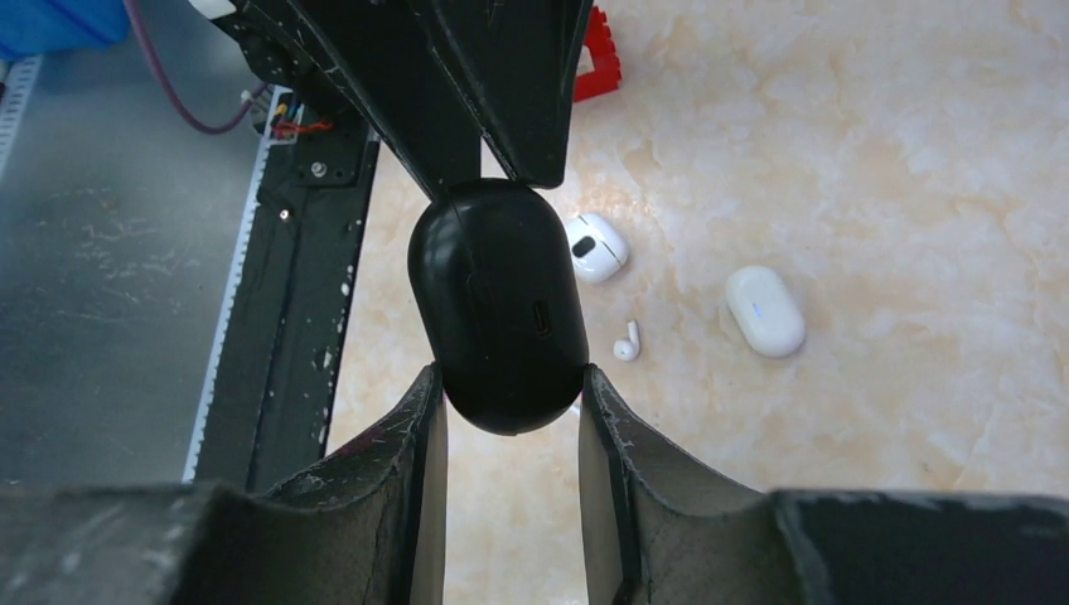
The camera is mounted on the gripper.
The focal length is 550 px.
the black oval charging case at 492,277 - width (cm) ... 3.8
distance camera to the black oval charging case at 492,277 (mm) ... 124
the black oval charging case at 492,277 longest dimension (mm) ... 62
